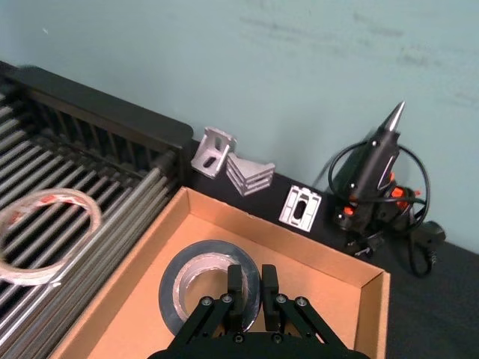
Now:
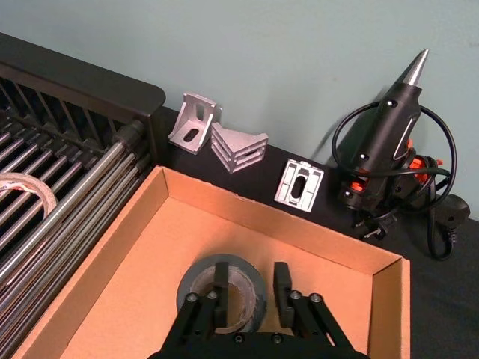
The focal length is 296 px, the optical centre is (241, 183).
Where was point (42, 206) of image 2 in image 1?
[88, 217]
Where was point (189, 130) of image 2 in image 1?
[208, 158]
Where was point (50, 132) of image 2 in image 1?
[94, 156]
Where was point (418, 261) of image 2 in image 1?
[402, 277]
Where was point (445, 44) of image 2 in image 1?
[417, 99]
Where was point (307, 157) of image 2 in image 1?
[308, 184]
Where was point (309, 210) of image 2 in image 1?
[308, 230]
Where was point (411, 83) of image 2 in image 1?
[391, 128]
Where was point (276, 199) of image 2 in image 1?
[280, 219]
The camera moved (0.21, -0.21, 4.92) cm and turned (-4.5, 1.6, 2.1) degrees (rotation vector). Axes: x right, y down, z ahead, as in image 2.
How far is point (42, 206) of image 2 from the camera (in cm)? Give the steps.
Same point in image 1: (88, 217)
Lens distortion: small
Without the rotation = (88, 217) rotated by (4.5, -1.6, -2.1) degrees = (79, 200)
Shift in x = 79 - 42 = 37 px
Pixels from centre = 79 - 241 = -162 px
Depth = (focal length * move right - pixels from centre * move ahead) / shift = (296 * 0.21 - (-162) * 4.92) / 37 = (62.16 - (-797.04)) / 37 = 859.2 / 37 = 23.2 cm
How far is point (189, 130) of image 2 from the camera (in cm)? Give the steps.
Same point in image 1: (208, 158)
Lens distortion: small
Without the rotation = (208, 158) rotated by (4.5, -1.6, -2.1) degrees = (198, 136)
Shift in x = 198 - 189 = 9 px, too small to triangulate
Depth: about 31.0 cm
